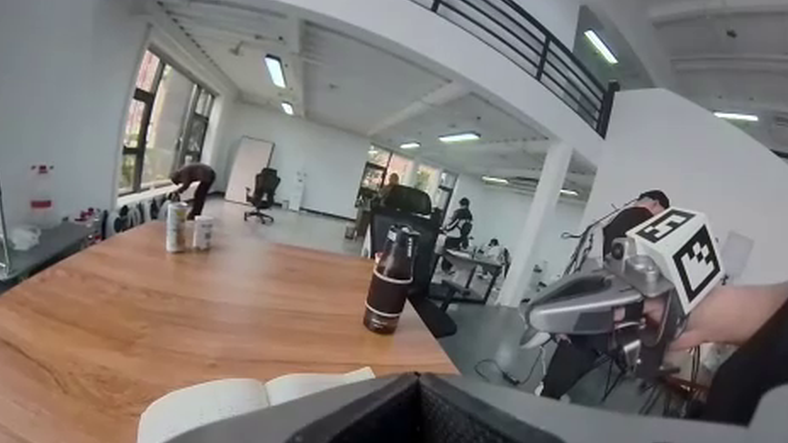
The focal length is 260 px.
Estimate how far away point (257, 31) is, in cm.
235.8
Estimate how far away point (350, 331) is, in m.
0.556
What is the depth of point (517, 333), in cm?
261.9
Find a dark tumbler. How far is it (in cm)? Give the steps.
Position in the image: (391, 284)
Edge pixels: (379, 331), (403, 228)
Size in the image = sqrt((403 - 379)^2 + (331 - 228)^2) = 106 px
Real size: about 24.4 cm
Depth = focal length * real size / size in the image = 260 * 24.4 / 106 = 59.8 cm
